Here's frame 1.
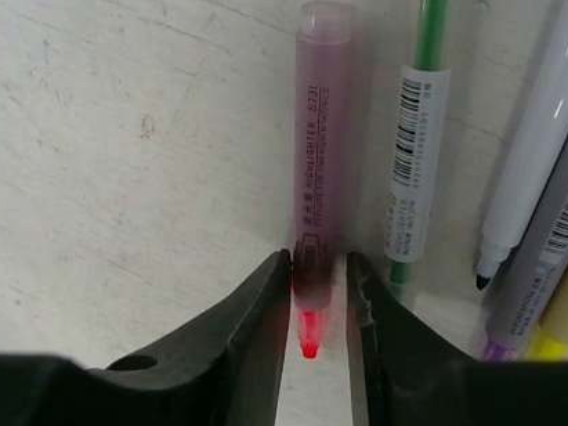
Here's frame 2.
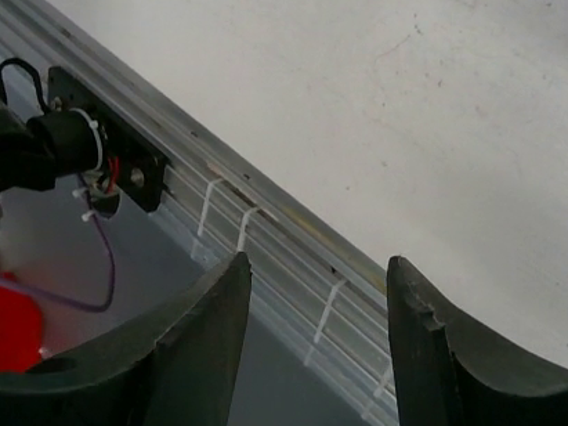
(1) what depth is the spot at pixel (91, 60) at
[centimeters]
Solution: From the lens, the spot at pixel (91, 60) is about 57.1 centimetres away.
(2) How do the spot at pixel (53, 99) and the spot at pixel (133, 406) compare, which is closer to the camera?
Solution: Of the spot at pixel (53, 99) and the spot at pixel (133, 406), the lower depth value goes to the spot at pixel (133, 406).
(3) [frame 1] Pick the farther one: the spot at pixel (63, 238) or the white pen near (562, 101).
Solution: Comparing the spot at pixel (63, 238) with the white pen near (562, 101), the object at greater depth is the spot at pixel (63, 238).
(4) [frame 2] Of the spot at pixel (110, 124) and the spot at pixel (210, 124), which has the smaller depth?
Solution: Of the spot at pixel (110, 124) and the spot at pixel (210, 124), the one in front from the camera's view is the spot at pixel (210, 124).
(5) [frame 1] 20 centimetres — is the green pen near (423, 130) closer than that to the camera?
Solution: Yes.
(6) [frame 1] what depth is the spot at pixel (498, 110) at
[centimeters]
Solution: The spot at pixel (498, 110) is at a depth of 11.0 centimetres.
